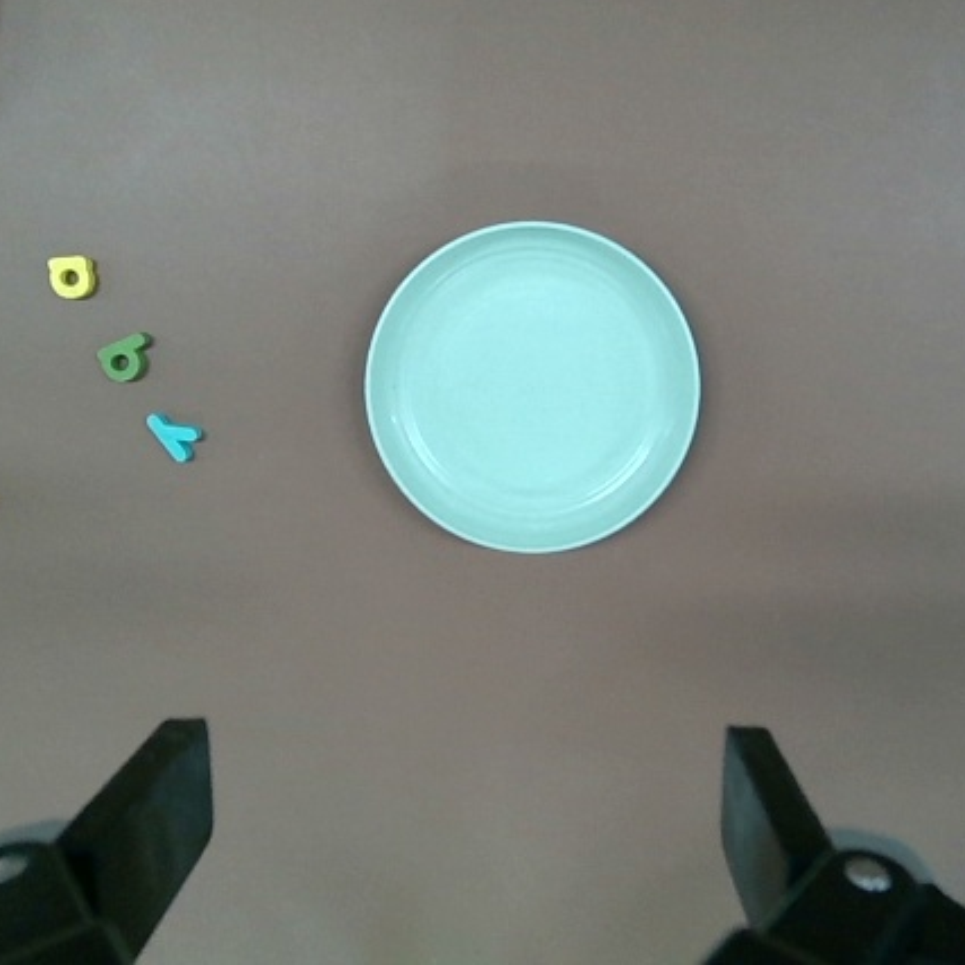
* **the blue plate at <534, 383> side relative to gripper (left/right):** Right
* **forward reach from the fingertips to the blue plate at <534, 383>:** 0.381 m
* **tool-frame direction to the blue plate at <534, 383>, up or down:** Up
